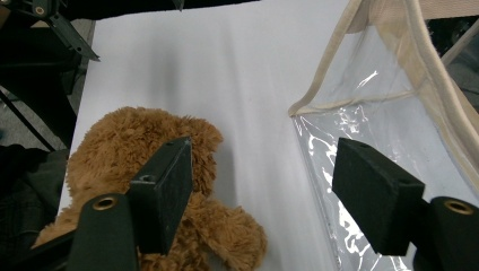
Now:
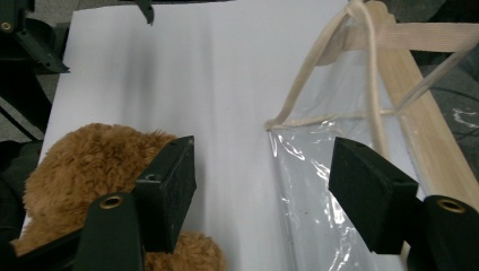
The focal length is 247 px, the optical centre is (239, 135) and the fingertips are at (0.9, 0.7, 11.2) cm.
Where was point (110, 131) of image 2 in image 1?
[145, 111]
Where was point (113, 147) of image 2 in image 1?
[151, 123]
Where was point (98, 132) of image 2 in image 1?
[136, 111]
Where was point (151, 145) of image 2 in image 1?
[186, 124]
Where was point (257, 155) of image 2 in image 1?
[283, 140]
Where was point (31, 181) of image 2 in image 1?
[72, 159]
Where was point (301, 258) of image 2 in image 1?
[340, 239]
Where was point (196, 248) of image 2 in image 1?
[239, 219]
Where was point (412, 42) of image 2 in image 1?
[436, 10]
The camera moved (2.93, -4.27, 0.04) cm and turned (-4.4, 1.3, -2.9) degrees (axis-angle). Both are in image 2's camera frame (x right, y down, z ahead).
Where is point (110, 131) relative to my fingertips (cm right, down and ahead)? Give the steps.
Match in image 1: (145, 111)
Lens distortion: small
Without the rotation = (145, 111) rotated by (4.4, -1.3, 2.9) degrees = (139, 86)
Disparity in y = 86 - 131 = -45 px
Pixels from centre = 86 - 135 = -49 px
Depth = (focal length * move down - pixels from centre * move ahead) / disparity = (247 * (-4.27) - (-49) * 0.04) / (-45) = (-1054.69 - (-1.96)) / (-45) = -1052.73 / (-45) = 23.4 cm
Right of the camera = (x - centre x) * depth / focal length = (110 - 239) * 23.4 / 247 = -12.2 cm
Down from the camera = (y - centre y) * depth / focal length = (131 - 135) * 23.4 / 247 = -0.4 cm
From the fingertips = (right, down, depth) - fingertips = (-12.2, -0.4, 23.4) - (0.9, 0.7, 11.2) = (-13.1, -1.1, 12.2) cm
Would the fingertips close on that exact spot? no
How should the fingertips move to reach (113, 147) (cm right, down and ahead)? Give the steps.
Match in image 1: (151, 123)
Lens distortion: small
Without the rotation = (151, 123) rotated by (4.4, -1.3, 2.9) degrees = (145, 99)
Disparity in y = 99 - 147 = -48 px
Pixels from centre = 99 - 135 = -36 px
Depth = (focal length * move down - pixels from centre * move ahead) / disparity = (247 * (-4.27) - (-36) * 0.04) / (-48) = (-1054.69 - (-1.44)) / (-48) = -1053.25 / (-48) = 21.9 cm
Right of the camera = (x - centre x) * depth / focal length = (113 - 239) * 21.9 / 247 = -11.2 cm
Down from the camera = (y - centre y) * depth / focal length = (147 - 135) * 21.9 / 247 = 1.1 cm
From the fingertips = (right, down, depth) - fingertips = (-11.2, 1.1, 21.9) - (0.9, 0.7, 11.2) = (-12.1, 0.4, 10.7) cm
Would the fingertips close on that exact spot? no
